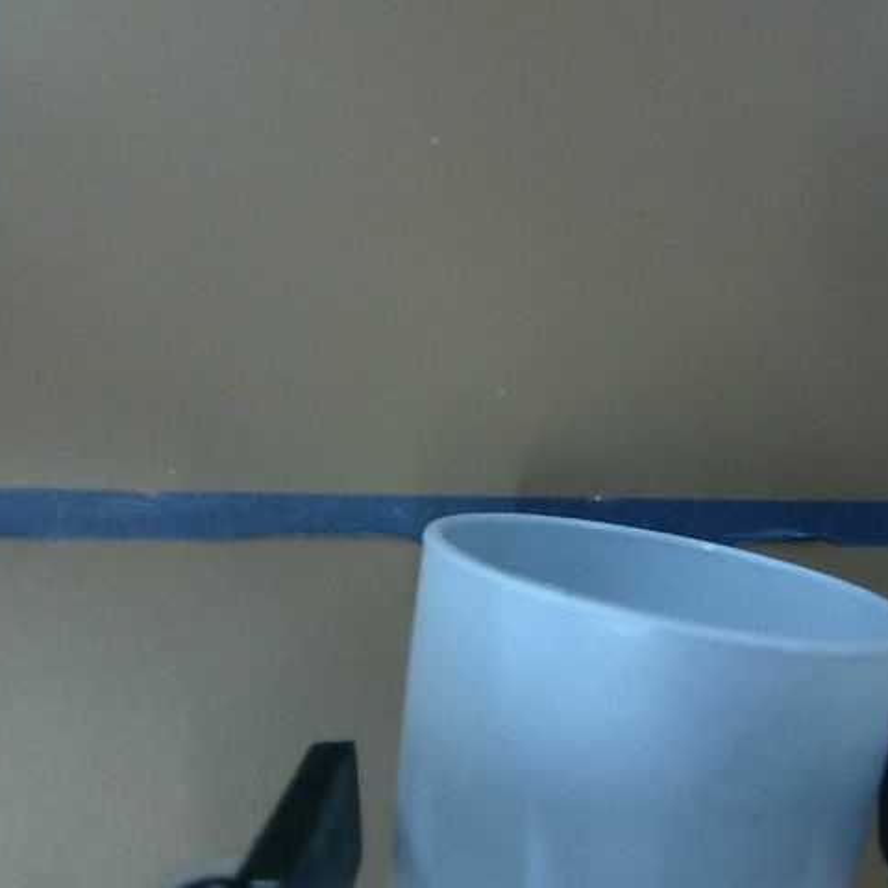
Prompt: How much should the claw move across and up or down to aim at the cup at (657, 740)? Report lengths in cm. Answer in a sentence.
Response: Shift it 0.3 centimeters to the right and 2.4 centimeters up.

